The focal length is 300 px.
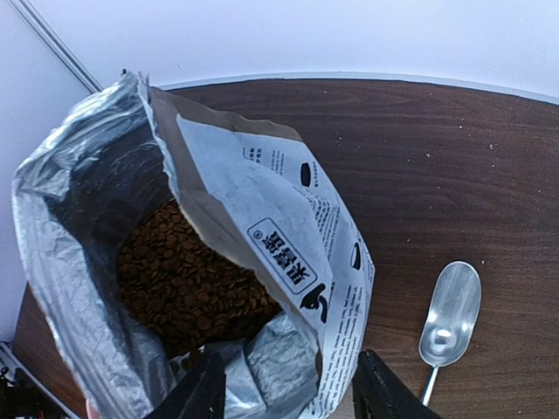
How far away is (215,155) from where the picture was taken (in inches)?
5.92

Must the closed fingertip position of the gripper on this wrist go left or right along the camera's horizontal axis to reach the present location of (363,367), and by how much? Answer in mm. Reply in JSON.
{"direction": "right", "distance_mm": 25}

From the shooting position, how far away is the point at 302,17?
432mm

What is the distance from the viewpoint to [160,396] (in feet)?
0.44

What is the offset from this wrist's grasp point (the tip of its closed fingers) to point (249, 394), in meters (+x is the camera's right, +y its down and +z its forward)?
(-0.019, 0.037, 0.034)

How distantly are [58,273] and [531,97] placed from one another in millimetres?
687

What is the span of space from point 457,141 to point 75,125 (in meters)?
0.47

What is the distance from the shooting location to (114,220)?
21.2 centimetres

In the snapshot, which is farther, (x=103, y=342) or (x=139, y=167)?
(x=139, y=167)

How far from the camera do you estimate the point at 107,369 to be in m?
0.12

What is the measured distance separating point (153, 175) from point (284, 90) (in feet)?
1.20

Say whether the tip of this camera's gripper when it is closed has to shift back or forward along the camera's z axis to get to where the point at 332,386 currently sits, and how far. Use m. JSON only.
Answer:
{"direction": "forward", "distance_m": 0.057}

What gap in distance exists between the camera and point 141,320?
194 millimetres

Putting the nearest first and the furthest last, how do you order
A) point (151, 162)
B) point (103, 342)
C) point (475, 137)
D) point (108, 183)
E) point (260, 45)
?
point (103, 342), point (108, 183), point (151, 162), point (475, 137), point (260, 45)

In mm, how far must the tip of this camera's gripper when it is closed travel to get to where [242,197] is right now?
82

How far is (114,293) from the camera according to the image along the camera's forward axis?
0.20m

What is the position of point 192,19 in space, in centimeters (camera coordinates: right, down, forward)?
(-17.2, -35.5, 46.5)

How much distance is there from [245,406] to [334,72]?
1.763 ft

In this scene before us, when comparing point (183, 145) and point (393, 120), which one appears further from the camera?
point (393, 120)

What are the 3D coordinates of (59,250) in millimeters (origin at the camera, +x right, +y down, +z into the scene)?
(-116, 23, 122)

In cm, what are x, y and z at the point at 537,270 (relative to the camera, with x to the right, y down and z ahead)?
(33.9, 8.4, 28.9)

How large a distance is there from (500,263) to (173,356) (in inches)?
15.03

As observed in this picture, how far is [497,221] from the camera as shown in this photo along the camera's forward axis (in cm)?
33.2

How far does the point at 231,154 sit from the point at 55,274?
11.8 centimetres

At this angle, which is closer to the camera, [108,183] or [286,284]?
[286,284]

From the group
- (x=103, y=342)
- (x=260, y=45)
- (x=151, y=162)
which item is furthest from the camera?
(x=260, y=45)

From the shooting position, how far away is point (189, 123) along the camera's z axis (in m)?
0.15
